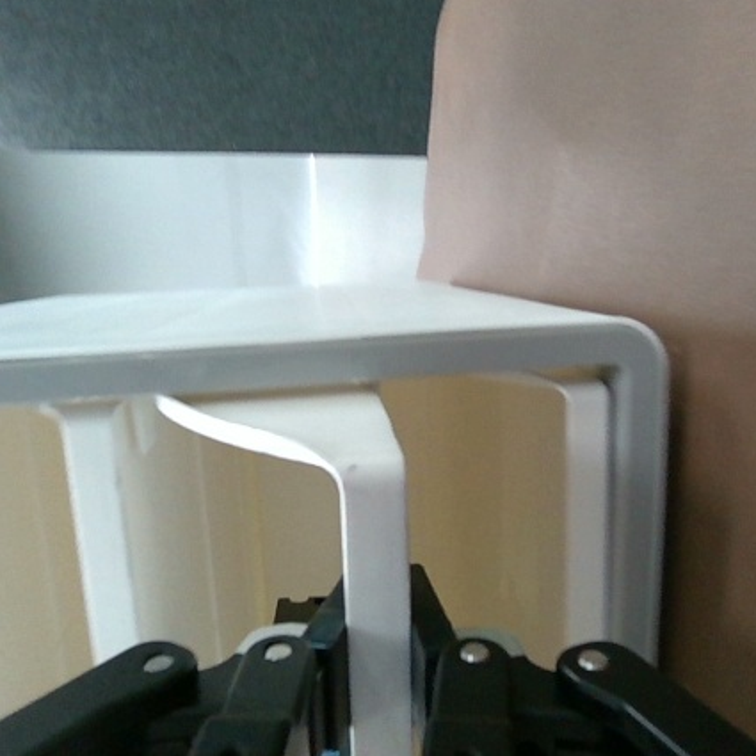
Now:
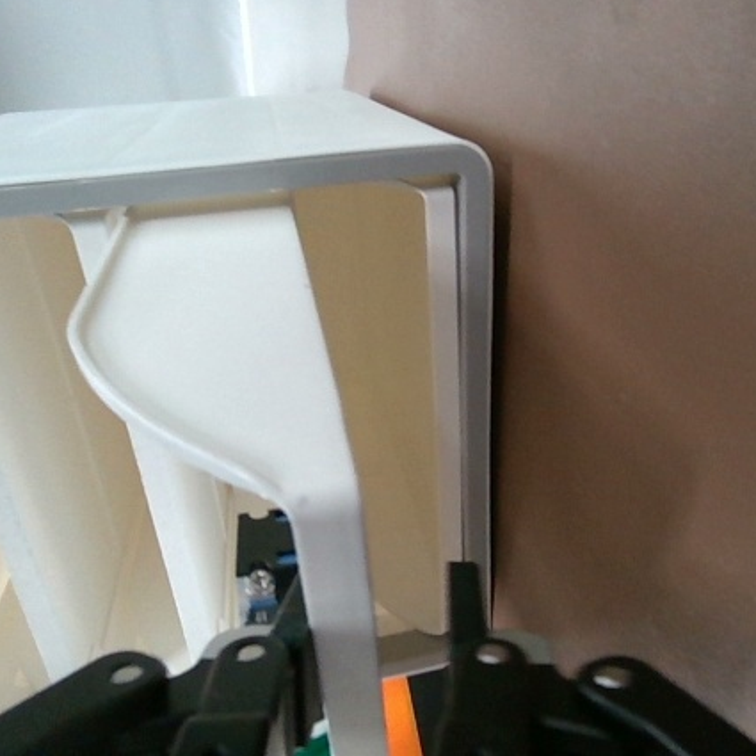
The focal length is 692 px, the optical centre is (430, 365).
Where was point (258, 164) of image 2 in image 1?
[337, 345]
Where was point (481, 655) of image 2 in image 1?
on the gripper
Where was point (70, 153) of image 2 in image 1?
[93, 331]
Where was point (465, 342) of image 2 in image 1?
[616, 606]
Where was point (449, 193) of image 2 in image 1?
[600, 389]
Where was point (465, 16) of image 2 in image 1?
[596, 178]
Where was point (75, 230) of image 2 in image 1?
[70, 430]
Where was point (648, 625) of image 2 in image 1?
out of view
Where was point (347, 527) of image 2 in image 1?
moved
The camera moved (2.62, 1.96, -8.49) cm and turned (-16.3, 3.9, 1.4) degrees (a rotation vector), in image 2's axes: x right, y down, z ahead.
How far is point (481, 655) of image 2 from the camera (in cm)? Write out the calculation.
In image 1: it moves with the camera, so can't triangulate
Depth by eye ≈ 12.0 cm
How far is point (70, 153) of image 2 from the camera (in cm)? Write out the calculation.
In image 1: (93, 331)
Lens distortion: small
Without the rotation = (93, 331) rotated by (16.3, -3.9, -1.4) degrees = (8, 130)
Parallax in x = 8 - 70 = -62 px
Pixels from centre = 8 - 430 = -422 px
Depth = (focal length · move right - pixels from centre · move ahead) / parallax = (692 · 2.62 - (-422) · (-8.49)) / (-62) = (1813.04 - 3582.78) / (-62) = -1769.74 / (-62) = 28.5 cm
